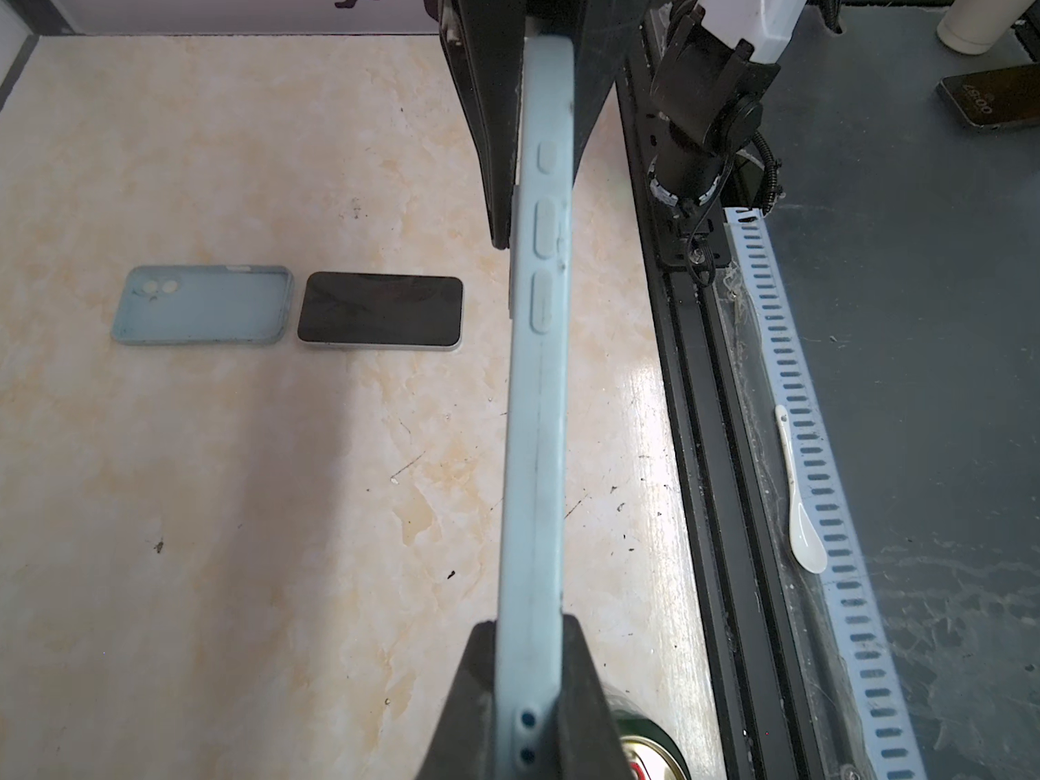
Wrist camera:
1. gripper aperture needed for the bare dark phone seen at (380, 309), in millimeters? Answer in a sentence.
A gripper closing on the bare dark phone seen at (380, 309) needs an opening of about 68 mm.
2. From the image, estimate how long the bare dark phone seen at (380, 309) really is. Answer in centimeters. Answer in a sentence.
Measured along its longest side, the bare dark phone seen at (380, 309) is about 14.6 cm.
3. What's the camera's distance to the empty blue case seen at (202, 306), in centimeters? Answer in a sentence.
The empty blue case seen at (202, 306) lies at roughly 43.0 cm from the camera.
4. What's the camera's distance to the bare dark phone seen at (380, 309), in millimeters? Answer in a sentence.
The depth of the bare dark phone seen at (380, 309) is 426 mm.
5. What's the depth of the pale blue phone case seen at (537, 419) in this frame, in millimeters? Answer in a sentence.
The range from the camera to the pale blue phone case seen at (537, 419) is 77 mm.
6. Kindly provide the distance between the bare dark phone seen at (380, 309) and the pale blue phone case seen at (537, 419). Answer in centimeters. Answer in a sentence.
From the bare dark phone seen at (380, 309) to the pale blue phone case seen at (537, 419) it is 37.9 cm.
